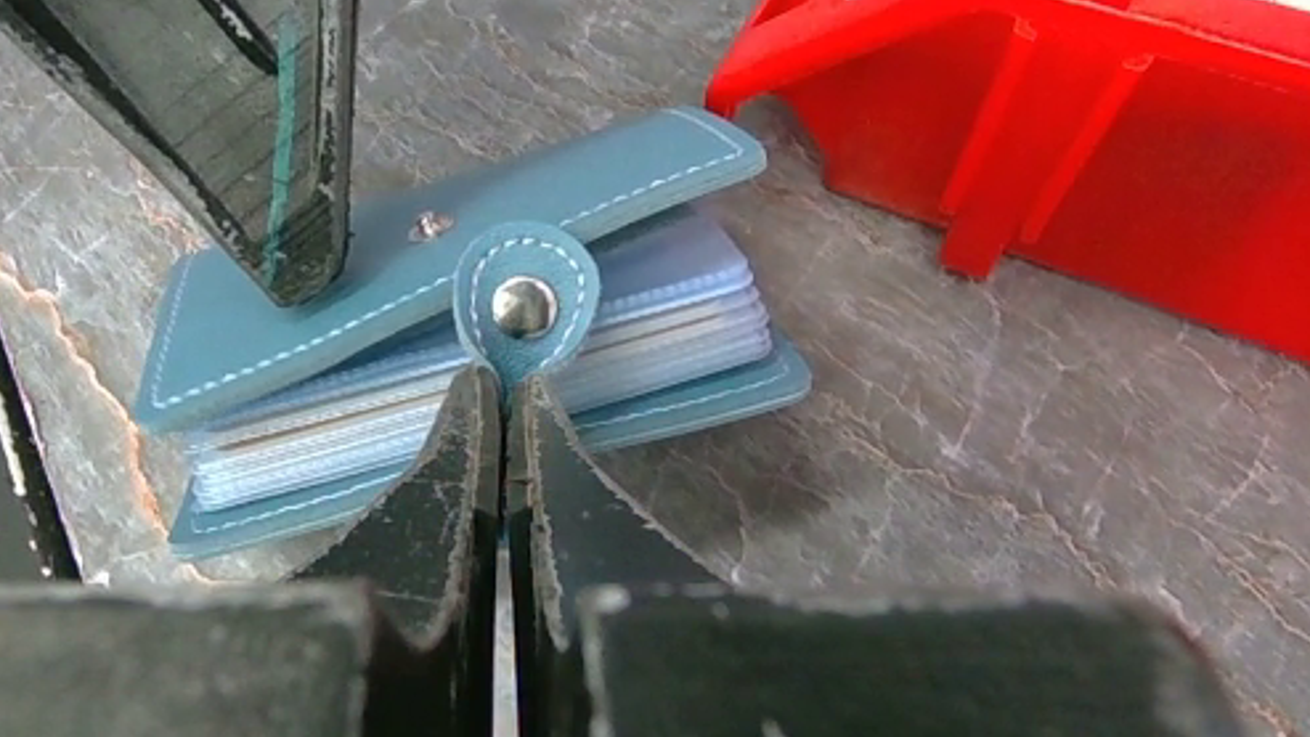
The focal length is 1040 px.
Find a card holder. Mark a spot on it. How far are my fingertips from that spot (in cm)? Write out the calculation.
Where the fingertips would meet: at (502, 402), depth ≈ 14.9 cm
Card holder: at (300, 406), depth ≈ 16.3 cm
Forward = object depth - fingertip depth = 16.3 - 14.9 = 1.4 cm
Right of the fingertips ≈ -3.2 cm
Down from the fingertips ≈ 0.2 cm
Distance = sqrt(forward^2 + right^2 + down^2) = sqrt(1.4^2 + (-3.2)^2 + 0.2^2) = 3.5 cm
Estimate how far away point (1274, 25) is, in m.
0.135
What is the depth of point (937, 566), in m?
0.183
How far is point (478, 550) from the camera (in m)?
0.089
